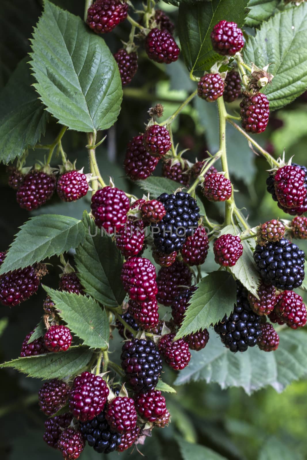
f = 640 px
**Any idea how wide the ripe black blackberry at pixel <240, 324> is in cm? A rough figure will do. Tell me briefly.**
Looks like 2 cm.

**What is the longest measurement of the ripe black blackberry at pixel <240, 324> in cm? A rough figure will do. Tell me briefly.**
Somewhere around 3 cm.

**Can you tell how far the ripe black blackberry at pixel <240, 324> is from the camera in cm? A rough figure will do. Tell me briefly.**
Roughly 26 cm.

